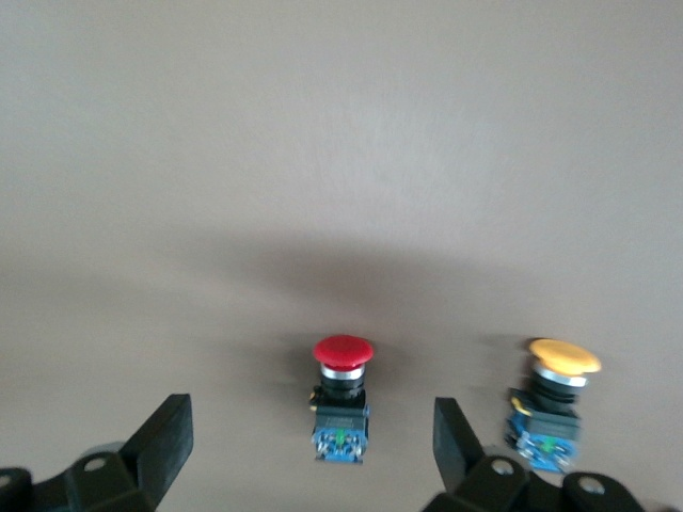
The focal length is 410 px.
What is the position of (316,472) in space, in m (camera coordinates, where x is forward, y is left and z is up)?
(0.303, 0.020, -0.158)

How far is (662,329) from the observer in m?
0.274

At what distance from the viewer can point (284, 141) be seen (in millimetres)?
275

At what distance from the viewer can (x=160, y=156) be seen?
28.1cm

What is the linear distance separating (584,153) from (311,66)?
0.185 m

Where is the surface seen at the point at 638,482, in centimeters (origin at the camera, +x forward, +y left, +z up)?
(28.8, -20.7, -15.8)

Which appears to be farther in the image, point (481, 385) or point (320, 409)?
point (481, 385)

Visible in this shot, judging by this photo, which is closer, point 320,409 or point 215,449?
point 320,409

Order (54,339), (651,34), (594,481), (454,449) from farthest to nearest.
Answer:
(54,339), (651,34), (454,449), (594,481)

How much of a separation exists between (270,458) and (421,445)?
0.363 ft

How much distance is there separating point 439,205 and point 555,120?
0.091m

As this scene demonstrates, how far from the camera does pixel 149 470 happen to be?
0.385ft

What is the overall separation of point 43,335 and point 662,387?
441mm

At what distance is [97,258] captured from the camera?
0.961ft

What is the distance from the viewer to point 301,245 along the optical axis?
283 millimetres

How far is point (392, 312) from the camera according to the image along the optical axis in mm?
284

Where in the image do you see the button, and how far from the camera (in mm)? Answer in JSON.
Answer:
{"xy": [342, 397], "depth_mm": 265}

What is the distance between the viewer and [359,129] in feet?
0.888
